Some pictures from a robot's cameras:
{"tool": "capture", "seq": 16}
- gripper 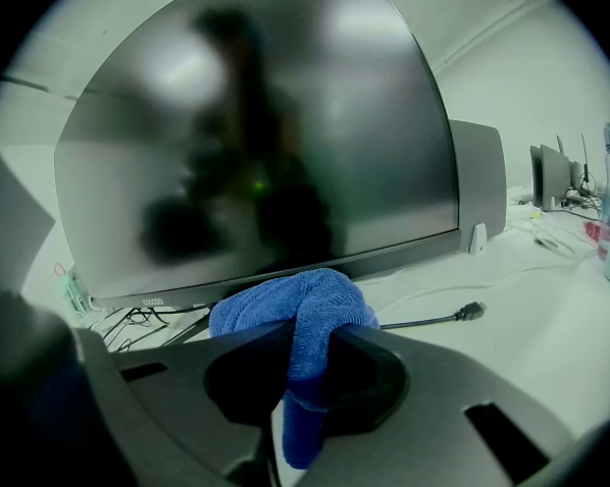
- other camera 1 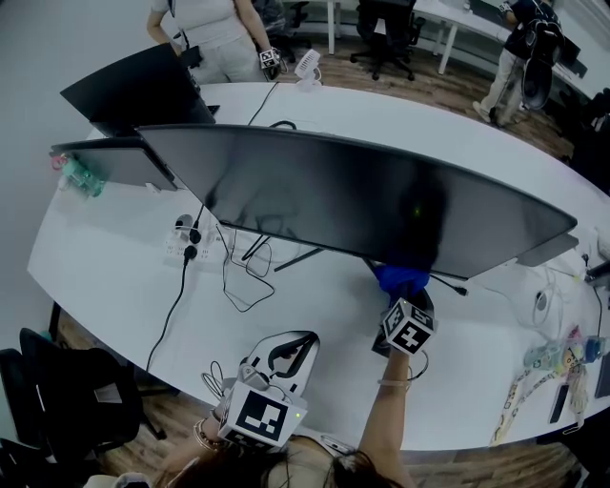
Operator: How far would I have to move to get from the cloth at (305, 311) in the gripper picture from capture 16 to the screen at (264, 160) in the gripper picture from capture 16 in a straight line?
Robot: roughly 0.098 m
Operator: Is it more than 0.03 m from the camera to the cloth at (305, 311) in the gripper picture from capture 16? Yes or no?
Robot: yes
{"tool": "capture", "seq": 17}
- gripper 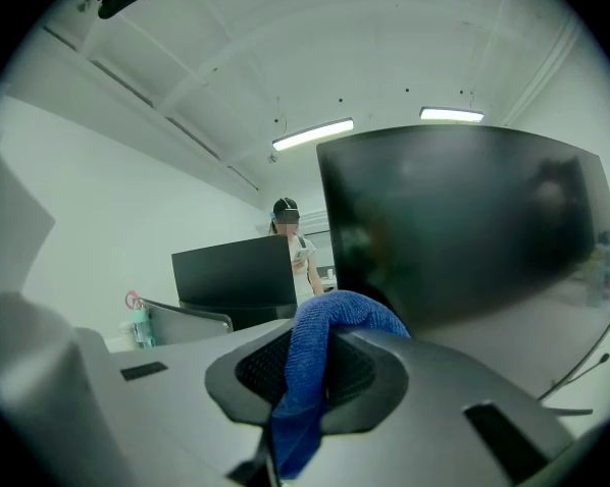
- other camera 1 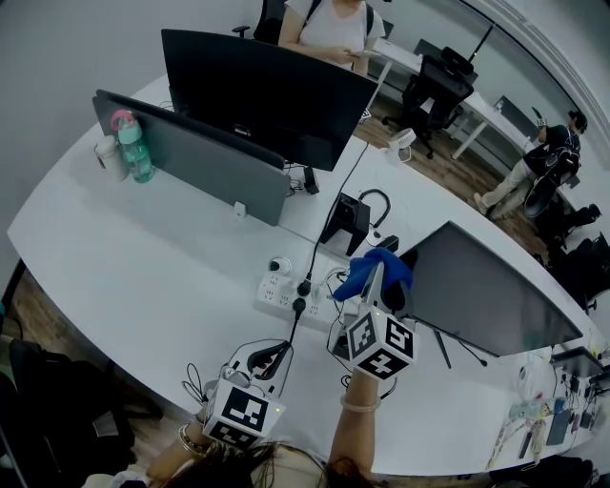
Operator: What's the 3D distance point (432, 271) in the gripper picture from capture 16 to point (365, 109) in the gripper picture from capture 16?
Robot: roughly 0.253 m
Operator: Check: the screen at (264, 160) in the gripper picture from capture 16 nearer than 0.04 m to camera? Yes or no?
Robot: no
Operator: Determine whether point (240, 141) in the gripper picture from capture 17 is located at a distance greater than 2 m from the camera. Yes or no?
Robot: yes
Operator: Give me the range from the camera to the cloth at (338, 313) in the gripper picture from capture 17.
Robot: roughly 0.087 m
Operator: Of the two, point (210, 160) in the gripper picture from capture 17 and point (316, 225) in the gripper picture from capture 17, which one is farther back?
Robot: point (316, 225) in the gripper picture from capture 17
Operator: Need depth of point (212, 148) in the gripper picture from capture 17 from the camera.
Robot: roughly 2.307 m
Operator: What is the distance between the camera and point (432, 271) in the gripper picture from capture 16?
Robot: roughly 0.208 m
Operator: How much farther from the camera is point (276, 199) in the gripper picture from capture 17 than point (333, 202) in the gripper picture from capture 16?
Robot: 3.355 m
